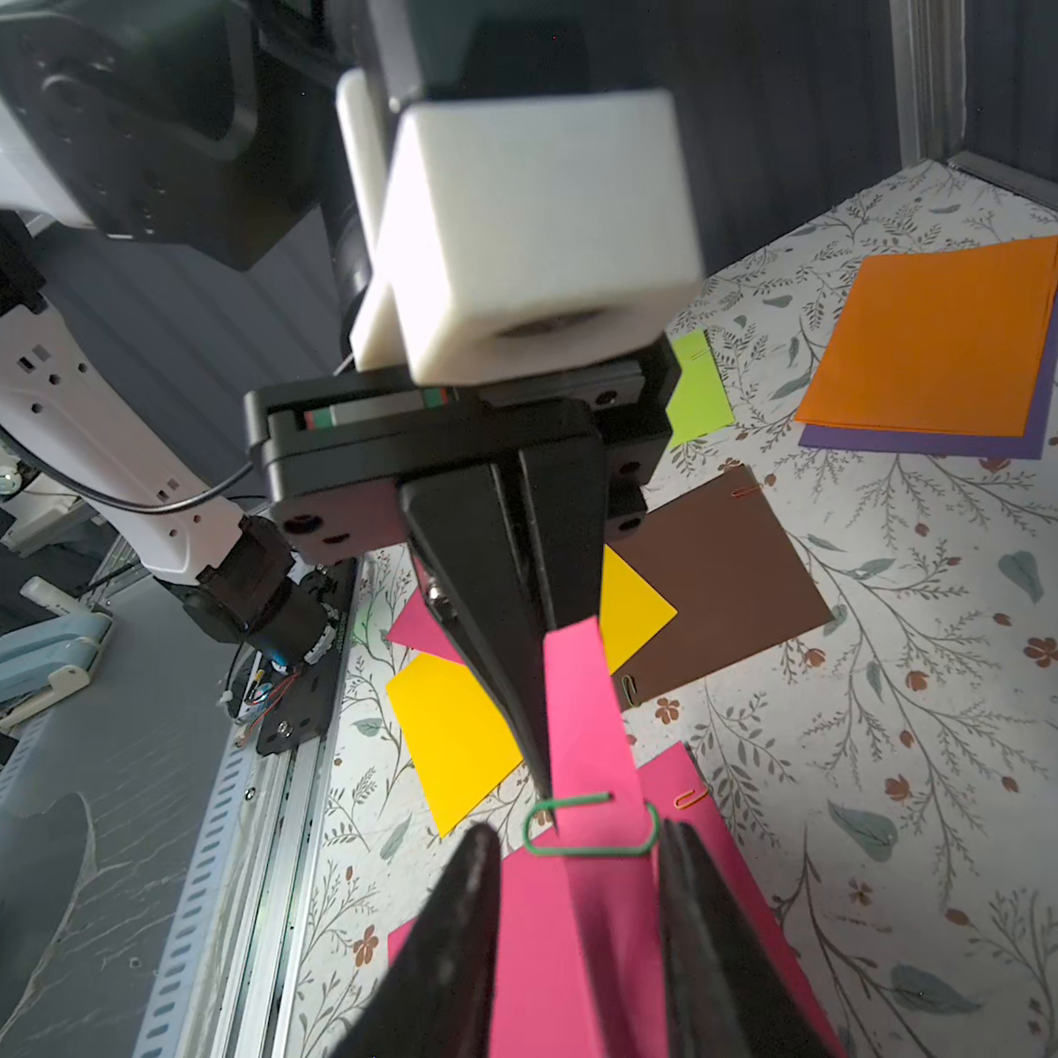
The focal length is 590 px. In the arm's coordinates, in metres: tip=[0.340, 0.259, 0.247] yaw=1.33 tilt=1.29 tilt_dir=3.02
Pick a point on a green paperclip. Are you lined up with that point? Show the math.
Green paperclip: at (595, 799)
Spot straight below the gripper: (587, 857)
Gap right in the image ~ 0.002 m
Gap up in the image ~ 0.008 m
Image right, in the arm's axes = (cos(yaw), sin(yaw)) = (cos(1.33), sin(1.33)) = (0.238, 0.971)
Image up, in the arm's axes = (-sin(yaw), cos(yaw)) = (-0.971, 0.238)
Move = gap right * image right + gap up * image up = 0.002 * (0.238, 0.971) + 0.008 * (-0.971, 0.238) = (-0.007, 0.004) m
Target = tip + move = (0.340, 0.259) + (-0.007, 0.004) = (0.333, 0.263) m
Length of the move = sqrt((-0.007)**2 + 0.004**2) = 0.008 m
Lined up (within 0.02 m)? 0.008 < 0.02, so yes
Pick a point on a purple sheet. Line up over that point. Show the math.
Purple sheet: at (1024, 446)
Spot straight below the gripper: (587, 857)
Gap right in the image ~ 0.203 m
Gap up in the image ~ 0.267 m
Image right, in the arm's axes = (cos(yaw), sin(yaw)) = (cos(1.33), sin(1.33)) = (0.238, 0.971)
Image up, in the arm's axes = (-sin(yaw), cos(yaw)) = (-0.971, 0.238)
Move = gap right * image right + gap up * image up = 0.203 * (0.238, 0.971) + 0.267 * (-0.971, 0.238) = (-0.211, 0.261) m
Target = tip + move = (0.340, 0.259) + (-0.211, 0.261) = (0.129, 0.520) m
Length of the move = sqrt((-0.211)**2 + 0.261**2) = 0.336 m
Lined up before the move (within 0.02 m)? 0.336 >= 0.02, so no
